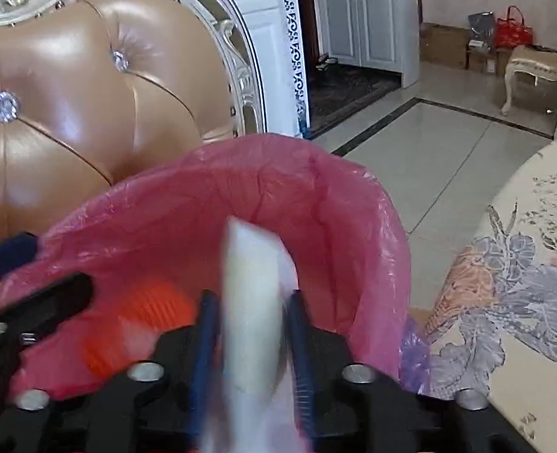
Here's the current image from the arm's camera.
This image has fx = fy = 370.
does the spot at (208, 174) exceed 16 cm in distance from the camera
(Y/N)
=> Y.
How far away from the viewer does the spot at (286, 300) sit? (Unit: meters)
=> The distance from the camera to the spot at (286, 300) is 0.112 m.
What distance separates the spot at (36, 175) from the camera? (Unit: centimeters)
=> The distance between the lens and the spot at (36, 175) is 23.3 cm.
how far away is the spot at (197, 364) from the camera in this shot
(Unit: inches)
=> Looking through the camera, the spot at (197, 364) is about 3.2 in away.
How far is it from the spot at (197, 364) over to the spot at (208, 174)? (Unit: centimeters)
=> A string stretched from the spot at (197, 364) to the spot at (208, 174) would measure 20.4 cm.
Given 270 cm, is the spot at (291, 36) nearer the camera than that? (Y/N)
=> Y.
